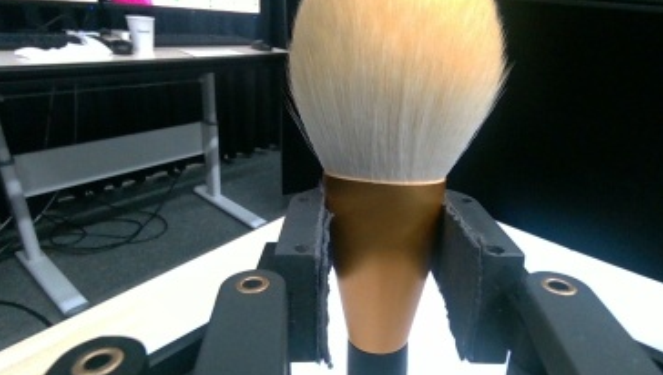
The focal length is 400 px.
camera range to the spot at (376, 131) (meters):
0.08
dist the spot at (161, 82) to the spot at (184, 173) (meters):
0.64
distance camera to the spot at (252, 139) (meters):
2.51
closer to camera (the spot at (184, 173) vs the spot at (68, 301)):
spot at (68, 301)
the spot at (428, 8) ↔ the spot at (252, 139) distance (meters):
2.51
lens-to-spot at (166, 226) distance (meters):
1.78
depth at the spot at (161, 82) (meters):
1.74
the spot at (428, 8) observed depth (meters):
0.07
